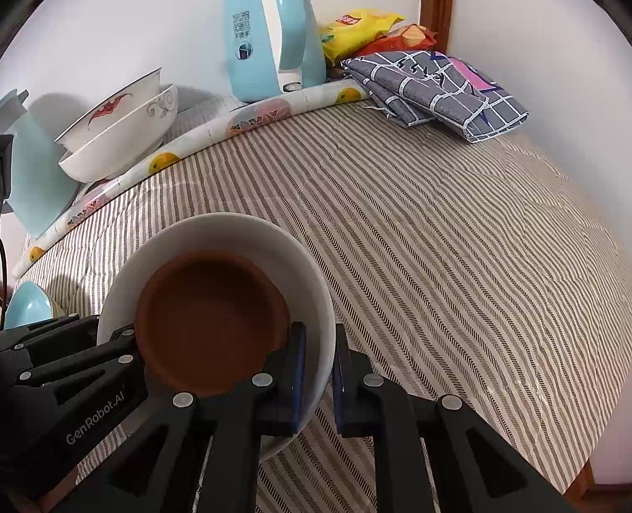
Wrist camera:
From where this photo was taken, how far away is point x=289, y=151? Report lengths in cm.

24.9 centimeters

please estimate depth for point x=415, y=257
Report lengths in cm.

17.7 centimeters

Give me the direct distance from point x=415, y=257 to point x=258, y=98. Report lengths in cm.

29.8 centimeters

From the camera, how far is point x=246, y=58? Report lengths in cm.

25.2 centimeters

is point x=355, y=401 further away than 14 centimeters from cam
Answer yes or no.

No

